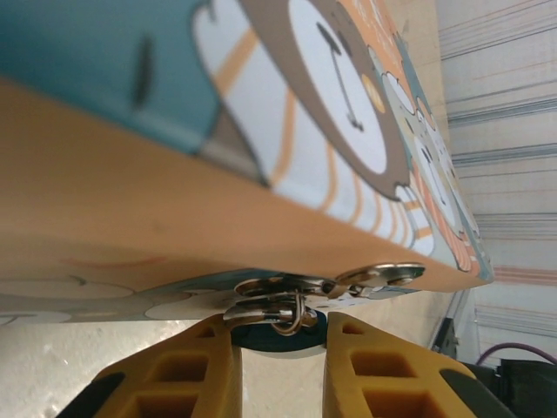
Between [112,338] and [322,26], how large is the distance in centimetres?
12.1

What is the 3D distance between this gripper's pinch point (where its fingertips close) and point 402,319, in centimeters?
30.6

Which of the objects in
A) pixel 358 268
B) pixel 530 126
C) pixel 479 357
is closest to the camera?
pixel 358 268

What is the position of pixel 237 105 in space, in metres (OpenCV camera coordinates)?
(-0.004, -0.012, 0.040)

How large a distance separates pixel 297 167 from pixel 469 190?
678mm

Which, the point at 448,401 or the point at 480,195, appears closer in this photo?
the point at 448,401

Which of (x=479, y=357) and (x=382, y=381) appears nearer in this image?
(x=382, y=381)

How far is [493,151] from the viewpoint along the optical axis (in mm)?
579

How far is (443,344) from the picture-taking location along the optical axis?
1.496 feet

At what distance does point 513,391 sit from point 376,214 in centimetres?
41.5

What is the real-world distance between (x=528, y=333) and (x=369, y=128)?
0.782 meters

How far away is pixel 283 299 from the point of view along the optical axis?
0.265ft

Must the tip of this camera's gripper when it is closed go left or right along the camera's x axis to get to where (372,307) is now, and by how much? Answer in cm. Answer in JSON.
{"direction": "right", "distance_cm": 8.4}

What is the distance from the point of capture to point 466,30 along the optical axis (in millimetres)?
550

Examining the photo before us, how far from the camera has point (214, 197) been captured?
4.1 cm

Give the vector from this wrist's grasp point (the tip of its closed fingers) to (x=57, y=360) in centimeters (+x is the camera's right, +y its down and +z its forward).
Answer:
(-7.1, 1.5, 1.4)

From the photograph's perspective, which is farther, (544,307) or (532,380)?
(544,307)

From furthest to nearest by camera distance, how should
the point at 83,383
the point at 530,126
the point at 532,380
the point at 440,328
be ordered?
the point at 530,126 → the point at 440,328 → the point at 532,380 → the point at 83,383

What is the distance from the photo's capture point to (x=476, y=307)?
2.230 ft

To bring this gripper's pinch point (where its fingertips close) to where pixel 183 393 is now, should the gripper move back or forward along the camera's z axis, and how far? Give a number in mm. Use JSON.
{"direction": "back", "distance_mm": 35}

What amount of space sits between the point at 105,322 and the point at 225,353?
72 millimetres

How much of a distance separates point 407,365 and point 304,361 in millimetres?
161

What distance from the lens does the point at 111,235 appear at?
0.049m

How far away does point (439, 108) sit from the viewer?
0.505m

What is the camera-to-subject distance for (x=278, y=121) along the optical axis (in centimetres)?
4.5

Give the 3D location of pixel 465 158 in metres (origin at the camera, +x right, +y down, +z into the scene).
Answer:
(0.344, -0.086, 0.608)

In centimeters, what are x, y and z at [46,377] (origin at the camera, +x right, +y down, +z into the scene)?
(-7.2, 5.4, 10.5)
